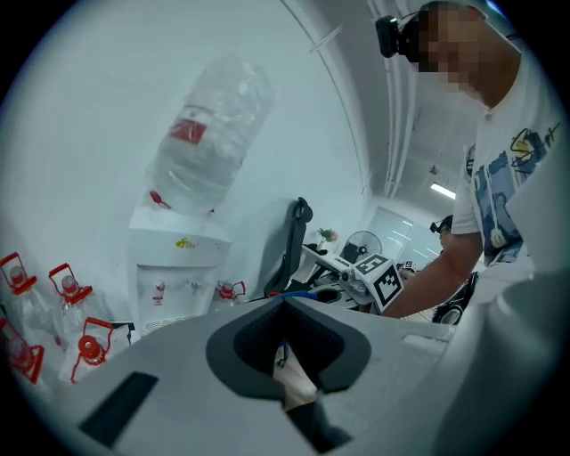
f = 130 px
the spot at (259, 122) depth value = 38.8 cm
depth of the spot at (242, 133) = 34.9 cm
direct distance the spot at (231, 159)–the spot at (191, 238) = 25.6 cm
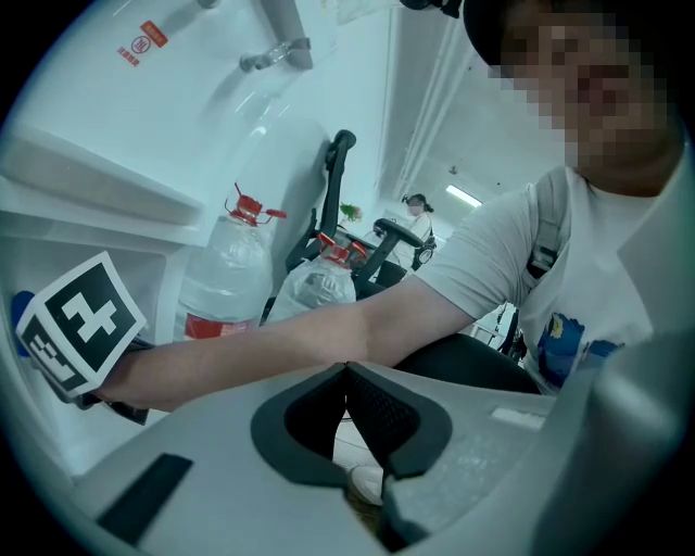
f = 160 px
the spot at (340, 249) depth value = 53.8 cm
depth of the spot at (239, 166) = 18.4 cm
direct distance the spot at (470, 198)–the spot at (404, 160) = 157.0 cm
